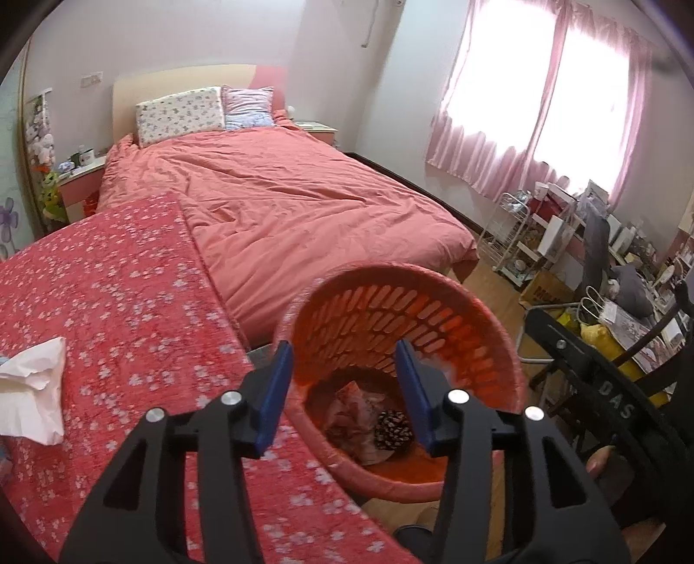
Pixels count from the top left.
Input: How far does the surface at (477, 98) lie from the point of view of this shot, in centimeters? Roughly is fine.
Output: approximately 166 cm
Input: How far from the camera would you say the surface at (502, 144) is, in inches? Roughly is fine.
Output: approximately 66 in
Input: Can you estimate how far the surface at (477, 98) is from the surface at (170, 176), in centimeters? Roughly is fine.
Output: approximately 231 cm
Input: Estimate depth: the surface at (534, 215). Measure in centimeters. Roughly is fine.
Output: approximately 143 cm
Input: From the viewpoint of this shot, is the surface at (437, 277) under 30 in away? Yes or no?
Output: yes
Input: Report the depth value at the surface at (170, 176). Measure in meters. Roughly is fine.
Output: approximately 0.93 m
